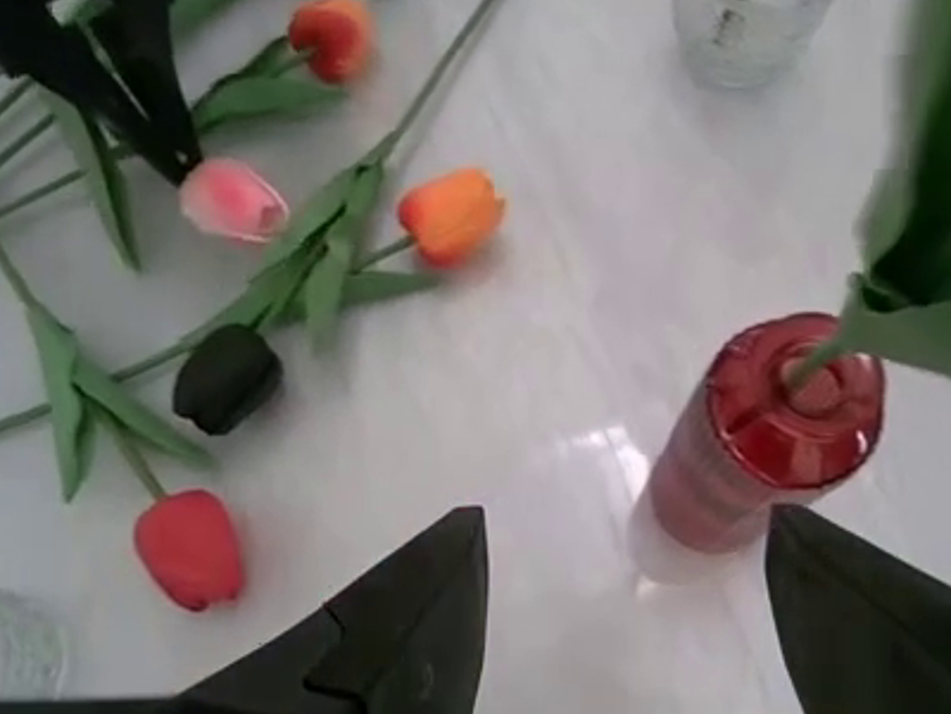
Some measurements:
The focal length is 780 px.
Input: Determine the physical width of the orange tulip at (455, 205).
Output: 40 mm
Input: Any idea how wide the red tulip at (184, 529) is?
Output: 34 mm
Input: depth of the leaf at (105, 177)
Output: 349 mm
